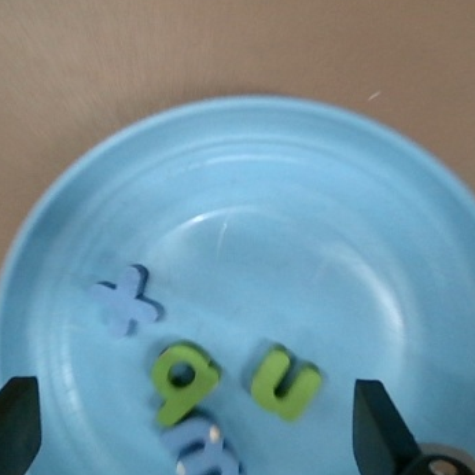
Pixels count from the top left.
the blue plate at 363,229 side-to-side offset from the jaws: Right 6.1 cm.
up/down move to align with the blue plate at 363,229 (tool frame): Up 5.0 cm.
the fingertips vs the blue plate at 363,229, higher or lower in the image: Lower.
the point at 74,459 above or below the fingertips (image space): Below.
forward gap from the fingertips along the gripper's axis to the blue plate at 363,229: 4.3 cm.
